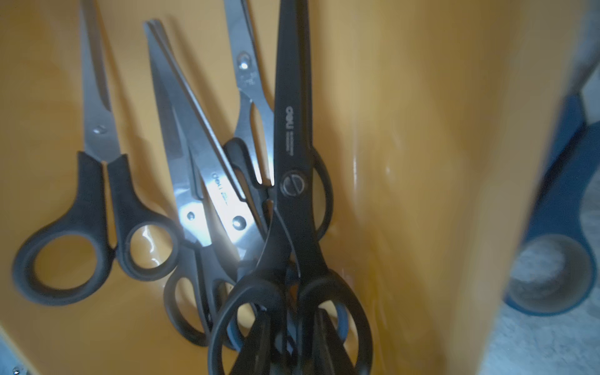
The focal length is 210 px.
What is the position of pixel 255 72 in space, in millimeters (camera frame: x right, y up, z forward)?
(-17, 52, 97)

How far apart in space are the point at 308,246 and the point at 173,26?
0.379ft

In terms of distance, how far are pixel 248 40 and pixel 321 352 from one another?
11.6 centimetres

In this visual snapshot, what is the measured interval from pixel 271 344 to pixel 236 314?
0.038 meters

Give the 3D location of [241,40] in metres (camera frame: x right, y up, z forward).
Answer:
(-0.023, 0.064, 0.094)

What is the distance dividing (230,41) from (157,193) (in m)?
0.089

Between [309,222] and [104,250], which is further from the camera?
[104,250]

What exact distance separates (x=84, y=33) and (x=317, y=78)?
111 mm

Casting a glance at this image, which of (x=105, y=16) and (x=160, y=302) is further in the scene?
(x=160, y=302)

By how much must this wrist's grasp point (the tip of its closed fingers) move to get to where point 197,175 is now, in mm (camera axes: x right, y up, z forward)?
(-50, 60, 13)

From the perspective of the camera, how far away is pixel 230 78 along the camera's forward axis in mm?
103

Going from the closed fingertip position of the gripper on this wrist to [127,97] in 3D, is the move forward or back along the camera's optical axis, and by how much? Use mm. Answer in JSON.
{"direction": "forward", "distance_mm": 21}

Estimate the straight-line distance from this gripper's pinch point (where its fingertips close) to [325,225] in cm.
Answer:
4.2

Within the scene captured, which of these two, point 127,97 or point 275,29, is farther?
point 127,97

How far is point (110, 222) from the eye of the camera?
115mm

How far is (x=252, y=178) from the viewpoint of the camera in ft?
0.356

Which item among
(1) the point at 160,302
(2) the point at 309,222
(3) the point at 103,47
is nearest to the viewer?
(2) the point at 309,222

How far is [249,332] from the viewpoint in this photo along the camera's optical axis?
2.82 inches

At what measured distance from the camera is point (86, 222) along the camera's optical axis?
0.102 metres

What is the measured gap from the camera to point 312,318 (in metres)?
0.082

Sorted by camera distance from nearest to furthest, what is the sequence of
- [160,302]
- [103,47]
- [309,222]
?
[309,222] < [103,47] < [160,302]

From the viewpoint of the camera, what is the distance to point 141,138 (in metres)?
0.121

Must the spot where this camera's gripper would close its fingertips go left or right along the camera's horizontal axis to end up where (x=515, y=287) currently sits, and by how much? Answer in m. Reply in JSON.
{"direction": "right", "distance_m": 0.102}

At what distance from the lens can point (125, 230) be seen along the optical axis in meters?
0.114

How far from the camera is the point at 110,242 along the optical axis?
114 millimetres

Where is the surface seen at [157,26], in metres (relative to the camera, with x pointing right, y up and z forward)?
(-0.065, 0.075, 0.100)

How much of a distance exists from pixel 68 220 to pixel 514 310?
0.213 m
